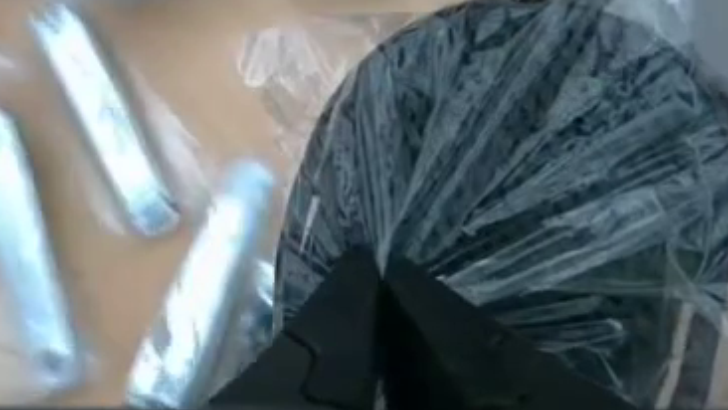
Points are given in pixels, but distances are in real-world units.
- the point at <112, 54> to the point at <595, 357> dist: 15.5 cm
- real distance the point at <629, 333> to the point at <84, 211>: 14.1 cm
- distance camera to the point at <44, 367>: 16.1 cm
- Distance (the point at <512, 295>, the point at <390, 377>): 2.7 cm
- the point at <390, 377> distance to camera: 9.2 cm
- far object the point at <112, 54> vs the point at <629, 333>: The point at <112, 54>
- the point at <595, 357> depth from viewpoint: 11.1 cm
